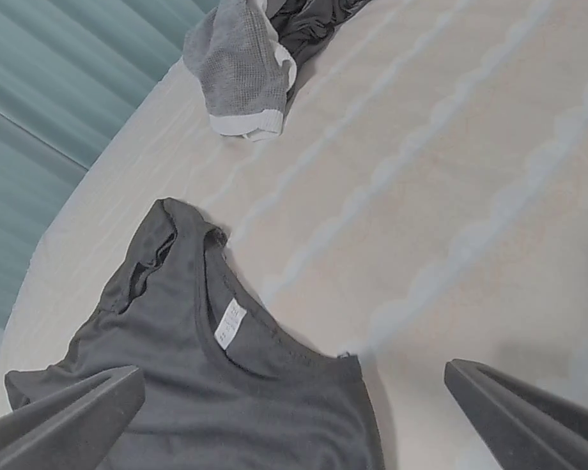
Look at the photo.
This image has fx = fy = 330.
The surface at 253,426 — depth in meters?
~0.173 m

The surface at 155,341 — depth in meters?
~0.281 m

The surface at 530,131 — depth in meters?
~0.153 m

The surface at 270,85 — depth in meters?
~0.323 m

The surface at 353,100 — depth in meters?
~0.268 m

